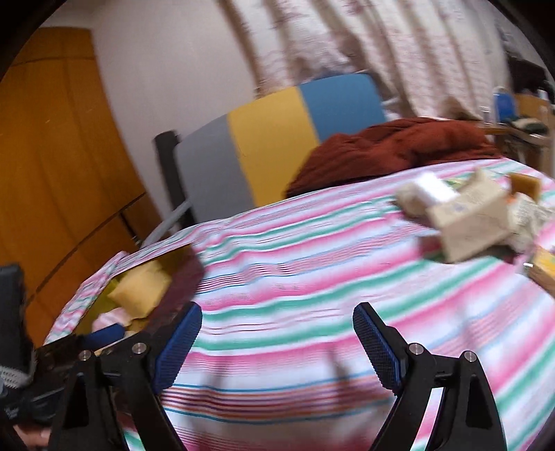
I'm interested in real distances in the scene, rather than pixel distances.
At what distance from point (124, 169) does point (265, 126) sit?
3.483 ft

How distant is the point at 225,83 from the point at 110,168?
0.927 m

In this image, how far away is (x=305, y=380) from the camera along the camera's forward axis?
147 mm

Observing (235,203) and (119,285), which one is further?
(235,203)

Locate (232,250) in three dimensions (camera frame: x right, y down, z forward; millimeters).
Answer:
(-75, 11, 364)

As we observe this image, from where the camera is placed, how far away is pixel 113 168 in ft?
3.513

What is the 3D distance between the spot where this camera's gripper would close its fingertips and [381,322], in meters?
0.064

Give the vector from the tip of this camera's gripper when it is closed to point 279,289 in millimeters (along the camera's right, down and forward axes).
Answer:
(2, 18, 122)

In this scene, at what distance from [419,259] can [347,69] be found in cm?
111.3

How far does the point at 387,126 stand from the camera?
0.478 m

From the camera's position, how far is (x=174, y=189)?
1.180 metres

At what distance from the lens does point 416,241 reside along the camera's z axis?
0.762 ft

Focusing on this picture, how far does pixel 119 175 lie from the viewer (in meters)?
1.118

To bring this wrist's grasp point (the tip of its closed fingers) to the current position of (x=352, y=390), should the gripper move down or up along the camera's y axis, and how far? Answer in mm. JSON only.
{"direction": "down", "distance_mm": 73}

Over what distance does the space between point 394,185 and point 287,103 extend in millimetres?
747

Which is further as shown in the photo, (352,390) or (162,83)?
(162,83)

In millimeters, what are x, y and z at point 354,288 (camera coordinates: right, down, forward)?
(83, 47, 214)

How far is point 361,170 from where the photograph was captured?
421mm

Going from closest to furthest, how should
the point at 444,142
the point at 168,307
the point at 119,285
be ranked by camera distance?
the point at 168,307
the point at 119,285
the point at 444,142

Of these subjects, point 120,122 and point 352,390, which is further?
point 120,122

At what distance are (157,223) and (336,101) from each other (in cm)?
143.4

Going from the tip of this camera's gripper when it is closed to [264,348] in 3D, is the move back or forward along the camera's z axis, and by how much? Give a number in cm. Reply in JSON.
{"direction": "forward", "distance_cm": 5.7}

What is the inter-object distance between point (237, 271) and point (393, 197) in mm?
297

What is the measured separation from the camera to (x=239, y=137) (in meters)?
0.936

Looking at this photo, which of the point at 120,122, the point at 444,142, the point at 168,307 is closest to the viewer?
the point at 168,307

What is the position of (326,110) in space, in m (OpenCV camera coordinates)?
(0.227, -0.611, 0.824)

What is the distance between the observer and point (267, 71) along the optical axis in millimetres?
870
